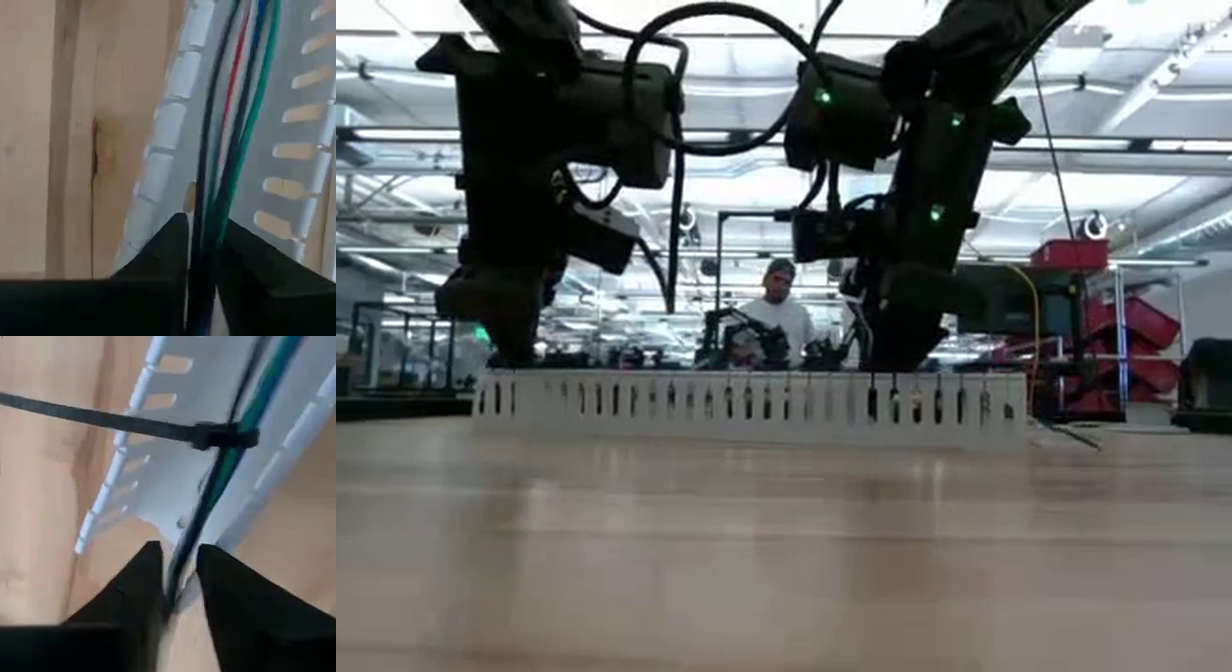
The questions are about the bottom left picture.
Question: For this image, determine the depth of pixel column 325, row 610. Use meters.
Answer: 0.148 m or so.

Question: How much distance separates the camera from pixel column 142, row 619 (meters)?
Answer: Looks like 0.063 m.

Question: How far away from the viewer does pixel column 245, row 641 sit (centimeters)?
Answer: Roughly 7.5 cm from the viewpoint.

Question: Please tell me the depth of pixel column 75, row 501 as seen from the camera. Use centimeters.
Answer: That's 19.9 cm.

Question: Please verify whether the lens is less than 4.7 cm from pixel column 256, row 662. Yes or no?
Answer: no

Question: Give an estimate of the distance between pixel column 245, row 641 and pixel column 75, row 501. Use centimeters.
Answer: Best guess: 14.7 cm.

